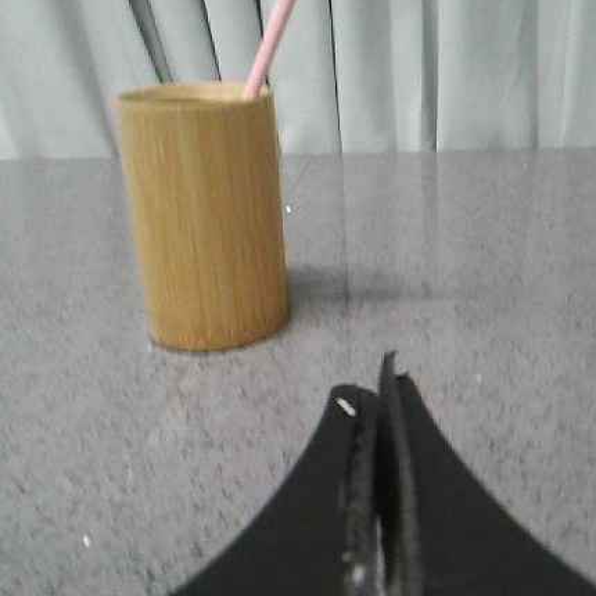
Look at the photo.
tool tip to the bamboo-coloured cylinder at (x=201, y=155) along axis ... 8.9 inches.
end effector lateral offset to the bamboo-coloured cylinder ... Left: 3.2 inches.
